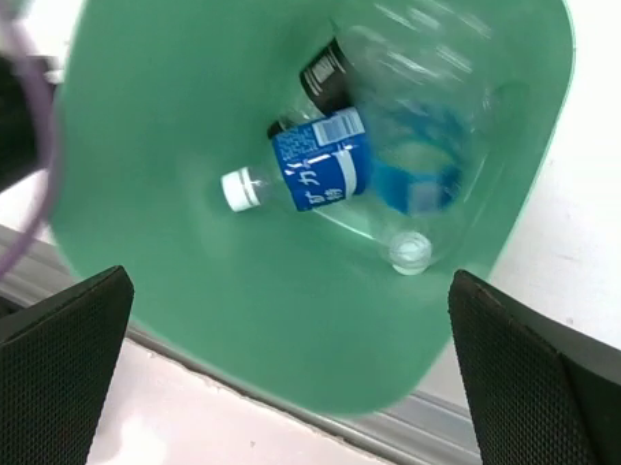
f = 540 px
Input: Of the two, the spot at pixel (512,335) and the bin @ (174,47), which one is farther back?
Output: The bin @ (174,47)
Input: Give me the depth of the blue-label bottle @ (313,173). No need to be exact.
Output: About 38 cm
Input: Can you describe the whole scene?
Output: A green container holding a few bottles, some with blue labels, sits on a pale surface with a grey strip running across it. Two dark textured gripper fingers reach in from the lower left and lower right. A blurry purple band and a dark shape are at the left edge.
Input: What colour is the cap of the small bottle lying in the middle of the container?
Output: The cap is white.
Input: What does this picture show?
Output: It shows a close view from a gripper looking down into a container with several plastic bottles inside.
